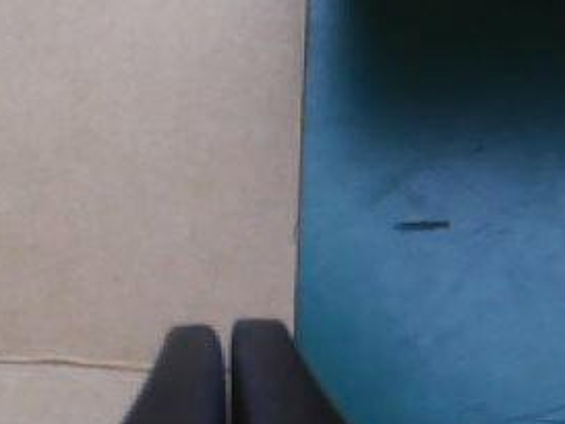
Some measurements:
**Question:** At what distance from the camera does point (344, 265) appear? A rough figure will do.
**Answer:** Its depth is about 187 millimeters.

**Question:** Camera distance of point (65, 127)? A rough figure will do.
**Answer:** I'd say 191 millimeters.

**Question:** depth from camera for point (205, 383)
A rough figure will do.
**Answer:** The camera is 101 millimeters from point (205, 383).

